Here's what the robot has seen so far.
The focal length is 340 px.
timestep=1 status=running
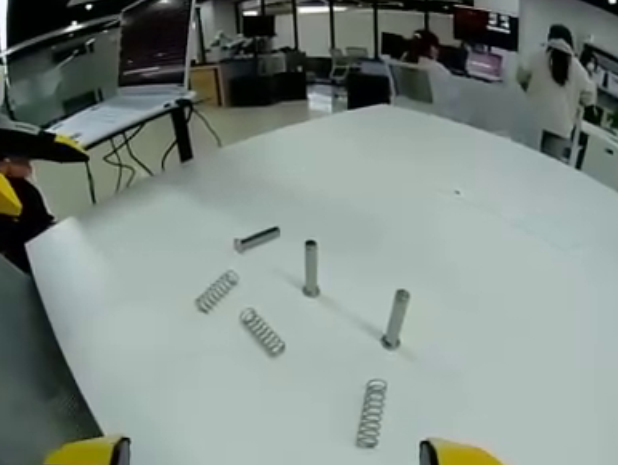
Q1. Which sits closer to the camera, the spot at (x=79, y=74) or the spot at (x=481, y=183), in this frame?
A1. The spot at (x=481, y=183).

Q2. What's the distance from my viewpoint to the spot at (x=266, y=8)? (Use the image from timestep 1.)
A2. 5035 mm.

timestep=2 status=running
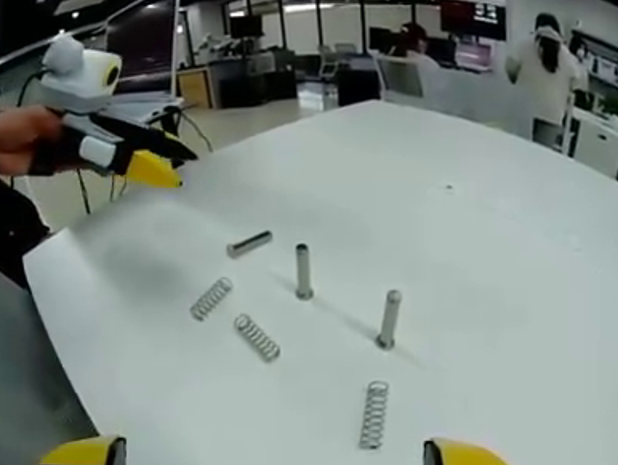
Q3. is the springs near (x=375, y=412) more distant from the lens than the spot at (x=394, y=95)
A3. Nope.

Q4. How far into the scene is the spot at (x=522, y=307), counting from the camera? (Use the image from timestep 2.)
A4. 310 mm.

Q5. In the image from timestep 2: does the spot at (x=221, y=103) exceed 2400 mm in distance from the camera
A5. Yep.

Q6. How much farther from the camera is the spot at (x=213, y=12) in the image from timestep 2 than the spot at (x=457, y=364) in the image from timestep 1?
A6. 4700 mm.

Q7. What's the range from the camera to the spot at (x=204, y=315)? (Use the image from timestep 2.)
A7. 314 mm.

